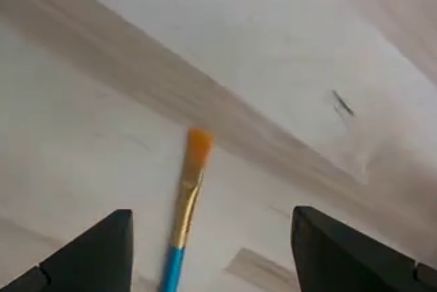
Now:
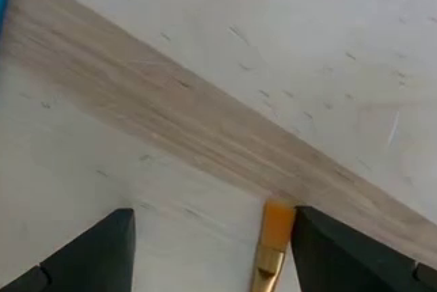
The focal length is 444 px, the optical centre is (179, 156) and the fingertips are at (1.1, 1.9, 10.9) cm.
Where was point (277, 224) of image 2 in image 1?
[198, 148]
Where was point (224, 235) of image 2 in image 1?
[157, 155]
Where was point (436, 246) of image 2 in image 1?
[309, 163]
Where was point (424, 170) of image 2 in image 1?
[300, 107]
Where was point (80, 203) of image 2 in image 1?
[45, 131]
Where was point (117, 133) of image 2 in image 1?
[77, 75]
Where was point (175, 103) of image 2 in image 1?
[123, 53]
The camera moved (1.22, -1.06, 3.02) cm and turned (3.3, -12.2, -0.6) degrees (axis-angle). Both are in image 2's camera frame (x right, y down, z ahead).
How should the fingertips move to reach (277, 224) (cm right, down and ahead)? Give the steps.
Same point in image 1: (198, 148)
Lens distortion: small
With the camera's turn undone = (198, 148) rotated by (-3.3, 12.2, 0.6) degrees = (295, 175)
Parallax in y = 175 - 224 = -49 px
Pixels from centre = 175 - 156 = 19 px
Depth = (focal length · move down - pixels from centre · move ahead) / parallax = (444 · (-1.06) - 19 · 3.02) / (-49) = (-470.64 - 57.38) / (-49) = -528.02 / (-49) = 10.8 cm
Right of the camera = (x - centre x) · depth / focal length = (277 - 179) · 10.8 / 444 = 2.4 cm
Down from the camera = (y - centre y) · depth / focal length = (224 - 156) · 10.8 / 444 = 1.7 cm
Offset = (right, down, depth) - fingertips = (2.4, 1.7, 10.8) - (1.1, 1.9, 10.9) = (1.3, -0.2, -0.1) cm
Between the fingers? yes
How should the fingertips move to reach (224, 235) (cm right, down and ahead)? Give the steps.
Same point in image 1: (157, 155)
Lens distortion: small
With the camera's turn undone = (157, 155) rotated by (-3.3, 12.2, 0.6) degrees = (252, 181)
Parallax in y = 181 - 235 = -54 px
Pixels from centre = 181 - 156 = 25 px
Depth = (focal length · move down - pixels from centre · move ahead) / parallax = (444 · (-1.06) - 25 · 3.02) / (-54) = (-470.64 - 75.5) / (-54) = -546.14 / (-54) = 10.1 cm
Right of the camera = (x - centre x) · depth / focal length = (224 - 179) · 10.1 / 444 = 1.0 cm
Down from the camera = (y - centre y) · depth / focal length = (235 - 156) · 10.1 / 444 = 1.8 cm
Offset = (right, down, depth) - fingertips = (1.0, 1.8, 10.1) - (1.1, 1.9, 10.9) = (-0.1, -0.1, -0.8) cm
Between the fingers? yes
